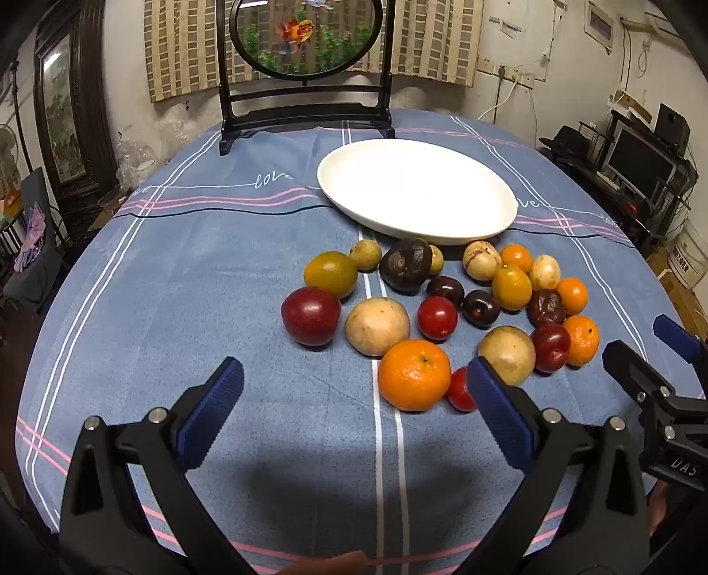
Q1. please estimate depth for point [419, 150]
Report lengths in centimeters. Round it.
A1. 40

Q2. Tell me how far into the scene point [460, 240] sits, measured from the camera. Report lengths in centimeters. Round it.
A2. 24

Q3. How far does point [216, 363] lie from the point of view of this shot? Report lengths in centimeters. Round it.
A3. 17

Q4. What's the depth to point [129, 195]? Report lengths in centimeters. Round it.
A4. 89

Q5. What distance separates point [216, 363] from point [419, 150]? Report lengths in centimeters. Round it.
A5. 41

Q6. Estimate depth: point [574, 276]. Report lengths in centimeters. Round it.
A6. 25

